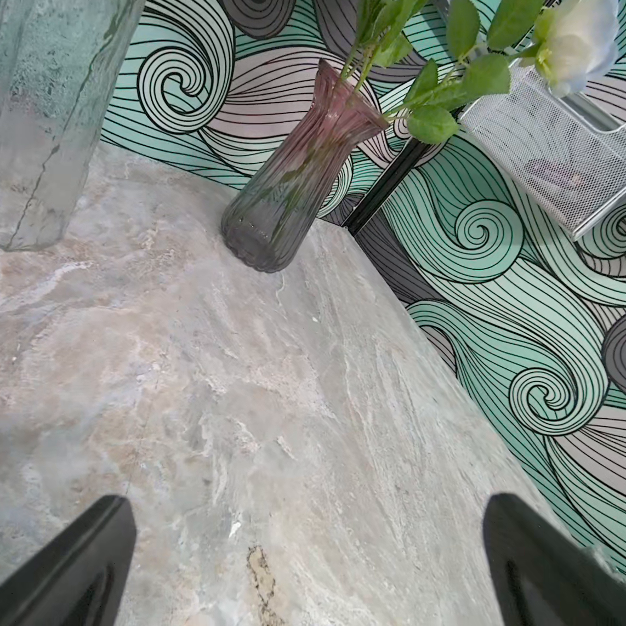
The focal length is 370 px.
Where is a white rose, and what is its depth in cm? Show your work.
Pixel: (572, 51)
Opposite edges: (556, 6), (615, 60)
Size in pixels = √((615 - 556)² + (60 - 6)²) = 80 px
True size ≈ 6.5 cm
Depth = focal length × true size / size in pixels = 370 × 6.5 / 80 = 30.1 cm
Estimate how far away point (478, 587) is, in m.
0.361
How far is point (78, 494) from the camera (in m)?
0.205
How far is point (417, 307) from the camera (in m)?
0.825
